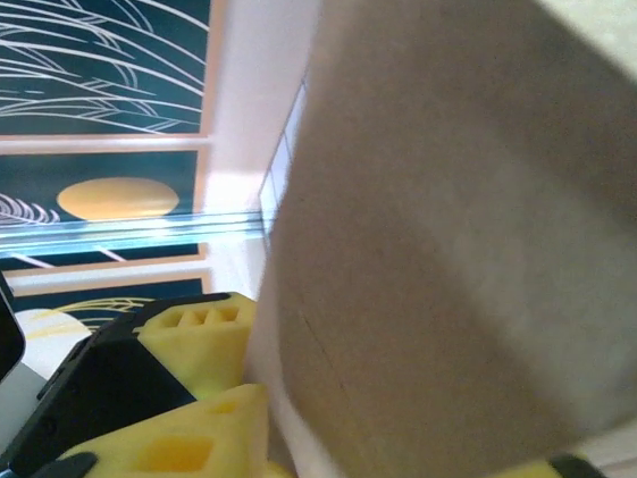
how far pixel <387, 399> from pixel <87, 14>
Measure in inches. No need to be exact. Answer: ~17 inches
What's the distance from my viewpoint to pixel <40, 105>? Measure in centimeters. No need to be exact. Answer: ~47 centimeters
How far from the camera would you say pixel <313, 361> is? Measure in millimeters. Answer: ~77 millimeters
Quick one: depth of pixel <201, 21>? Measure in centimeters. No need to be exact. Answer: ~41 centimeters
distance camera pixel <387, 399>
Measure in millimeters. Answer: ~62 millimeters
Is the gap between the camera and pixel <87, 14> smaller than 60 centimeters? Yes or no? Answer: yes
